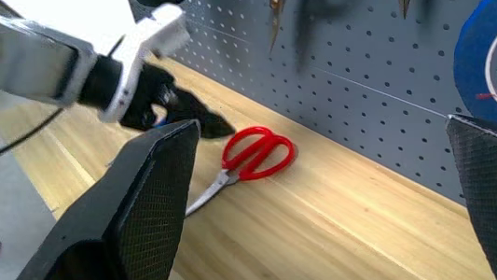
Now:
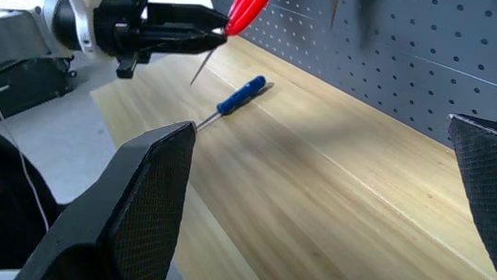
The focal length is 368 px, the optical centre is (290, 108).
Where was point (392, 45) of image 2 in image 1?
[328, 70]
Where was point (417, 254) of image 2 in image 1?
[360, 265]
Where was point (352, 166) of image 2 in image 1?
[293, 185]
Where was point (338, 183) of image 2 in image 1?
[281, 203]
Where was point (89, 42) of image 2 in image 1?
moved
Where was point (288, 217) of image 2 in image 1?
[233, 240]
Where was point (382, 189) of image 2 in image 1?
[323, 205]
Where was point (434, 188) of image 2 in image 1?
[369, 201]
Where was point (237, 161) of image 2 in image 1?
hidden
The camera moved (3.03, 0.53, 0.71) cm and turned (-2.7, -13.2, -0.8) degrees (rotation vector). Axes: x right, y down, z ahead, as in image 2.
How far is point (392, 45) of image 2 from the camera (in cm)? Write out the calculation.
Match in image 1: (328, 70)
Lens distortion: small
With the camera's turn undone = (328, 70) rotated by (2.7, 13.2, 0.8) degrees = (419, 51)
Shift in x = 419 - 392 = 27 px
Pixels from centre = 419 - 290 = 129 px
Depth = (focal length × move right - pixels from centre × move ahead) / shift = (368 × 3.03 - 129 × 0.71) / 27 = (1115.04 - 91.59) / 27 = 1023.45 / 27 = 37.9 cm
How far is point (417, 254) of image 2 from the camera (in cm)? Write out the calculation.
Match in image 1: (360, 265)
Lens distortion: small
With the camera's turn undone = (360, 265) rotated by (2.7, 13.2, 0.8) degrees = (449, 257)
Shift in x = 449 - 417 = 32 px
Pixels from centre = 449 - 290 = 159 px
Depth = (focal length × move right - pixels from centre × move ahead) / shift = (368 × 3.03 - 159 × 0.71) / 32 = (1115.04 - 112.89) / 32 = 1002.15 / 32 = 31.3 cm
